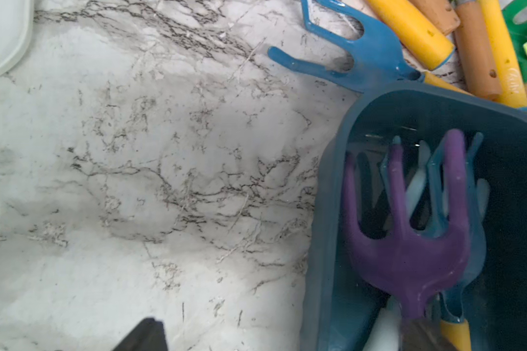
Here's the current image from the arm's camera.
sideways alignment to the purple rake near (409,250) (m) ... 0.081 right
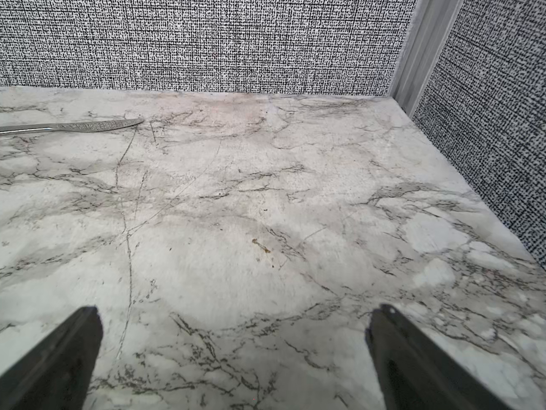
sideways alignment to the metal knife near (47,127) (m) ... 0.251 left
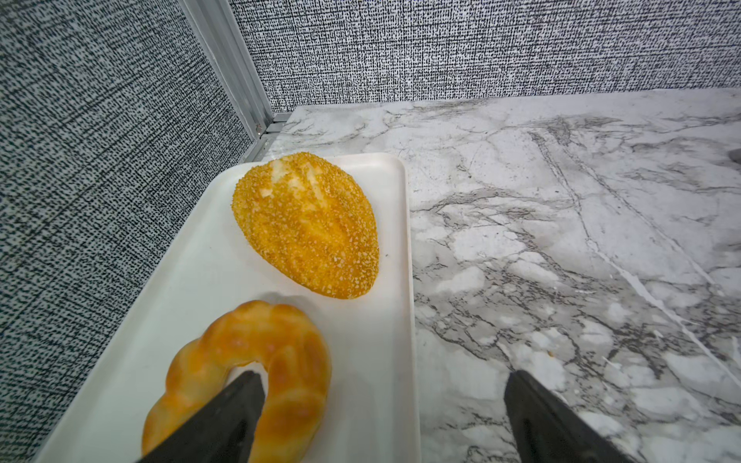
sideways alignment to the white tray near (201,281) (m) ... 0.150 left
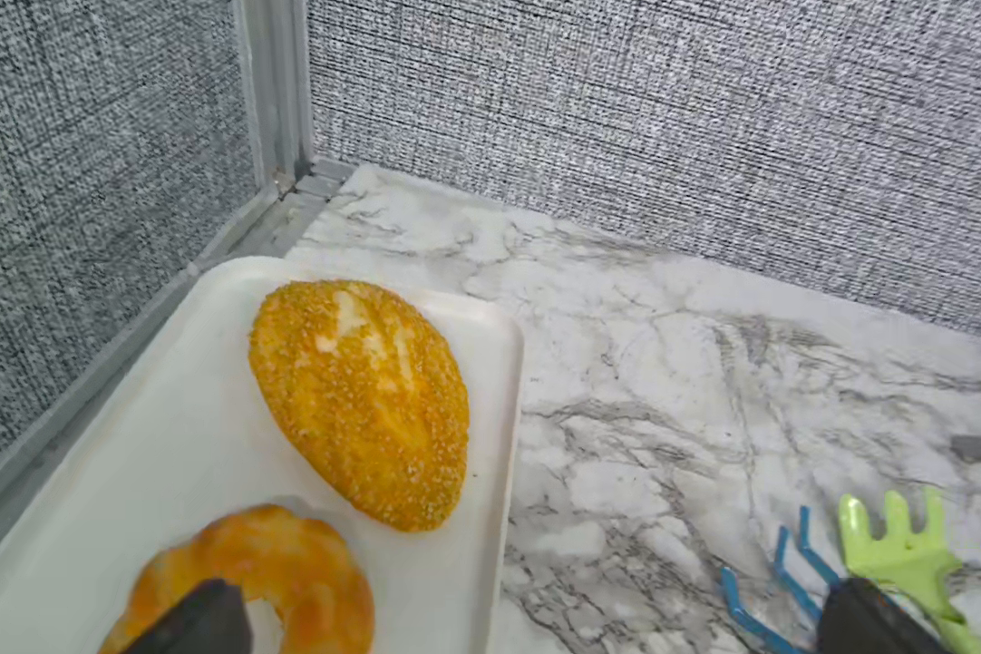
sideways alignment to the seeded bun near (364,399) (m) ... 0.078 left
